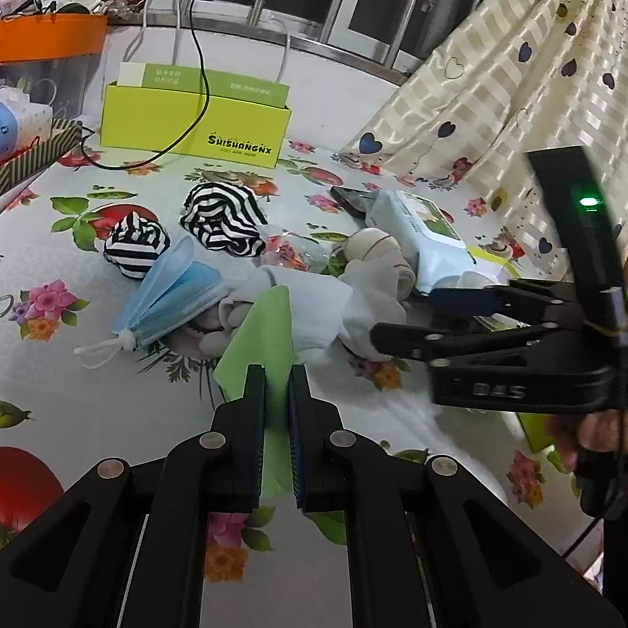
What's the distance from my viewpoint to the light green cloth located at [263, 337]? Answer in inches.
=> 4.9
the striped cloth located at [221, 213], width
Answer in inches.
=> 2.5
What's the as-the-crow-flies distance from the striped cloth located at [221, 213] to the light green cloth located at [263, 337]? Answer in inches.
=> 6.6
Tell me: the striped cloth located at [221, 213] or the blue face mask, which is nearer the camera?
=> blue face mask
